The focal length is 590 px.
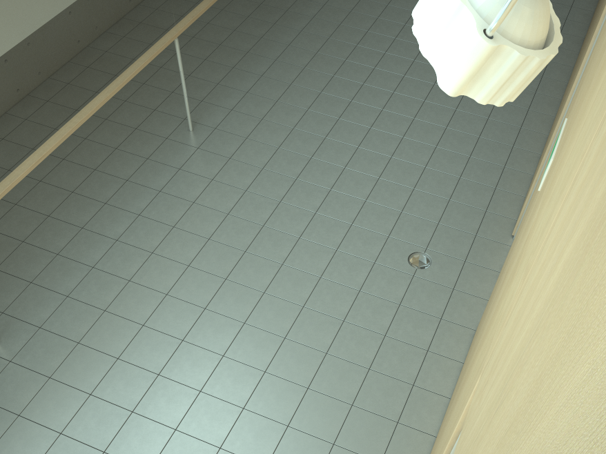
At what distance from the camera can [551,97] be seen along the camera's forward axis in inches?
254

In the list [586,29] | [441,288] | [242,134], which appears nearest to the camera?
[441,288]

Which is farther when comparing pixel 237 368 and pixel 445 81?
pixel 237 368

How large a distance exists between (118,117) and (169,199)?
1269 millimetres

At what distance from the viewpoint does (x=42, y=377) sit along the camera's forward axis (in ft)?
12.7

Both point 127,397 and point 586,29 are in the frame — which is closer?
point 127,397

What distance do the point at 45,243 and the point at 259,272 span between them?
1702 mm

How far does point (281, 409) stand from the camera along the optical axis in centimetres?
371

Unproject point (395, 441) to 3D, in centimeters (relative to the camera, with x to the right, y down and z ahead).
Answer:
(59, 132, 354)

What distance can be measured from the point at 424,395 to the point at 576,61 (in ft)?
14.6

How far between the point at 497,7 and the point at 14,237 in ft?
16.4

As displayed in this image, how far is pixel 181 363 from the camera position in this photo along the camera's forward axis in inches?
157

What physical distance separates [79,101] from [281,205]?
2.40 metres

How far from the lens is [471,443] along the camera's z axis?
3.24 feet

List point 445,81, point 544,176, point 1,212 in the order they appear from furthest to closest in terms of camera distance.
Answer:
point 1,212 → point 544,176 → point 445,81

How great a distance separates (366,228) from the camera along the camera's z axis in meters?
5.00

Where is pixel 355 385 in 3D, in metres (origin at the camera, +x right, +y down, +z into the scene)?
(0.35, 1.04, 3.86)

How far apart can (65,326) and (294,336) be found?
1.63 metres

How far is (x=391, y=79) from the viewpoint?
662 cm

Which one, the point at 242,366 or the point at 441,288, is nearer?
the point at 242,366

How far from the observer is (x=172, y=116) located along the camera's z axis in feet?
20.0

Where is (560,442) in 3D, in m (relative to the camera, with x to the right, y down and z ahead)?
(0.17, 0.14, 0.37)

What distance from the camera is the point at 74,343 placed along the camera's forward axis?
410cm
